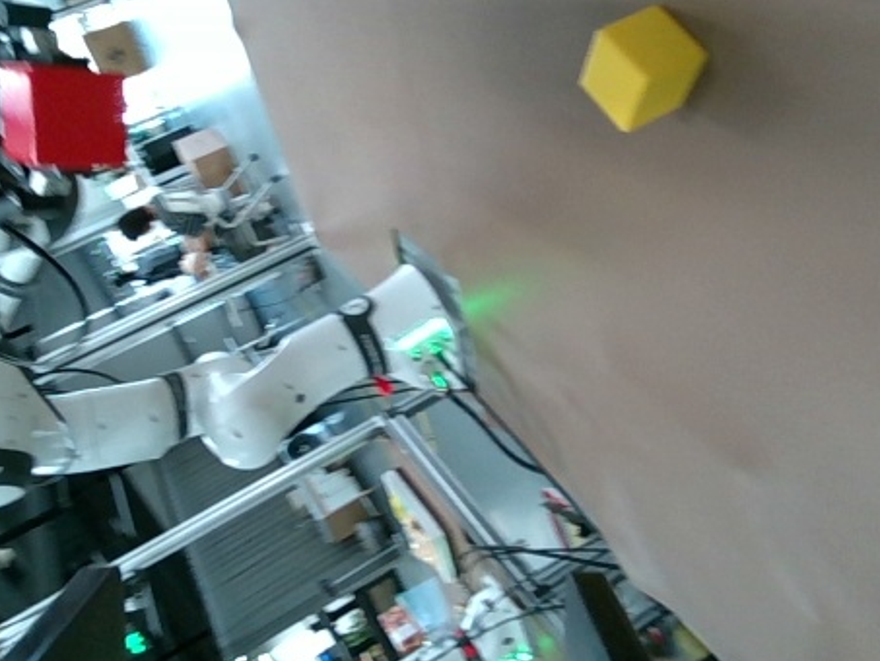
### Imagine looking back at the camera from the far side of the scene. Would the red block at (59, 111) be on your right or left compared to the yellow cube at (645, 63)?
right

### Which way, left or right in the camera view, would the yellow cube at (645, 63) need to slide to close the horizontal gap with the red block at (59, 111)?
left

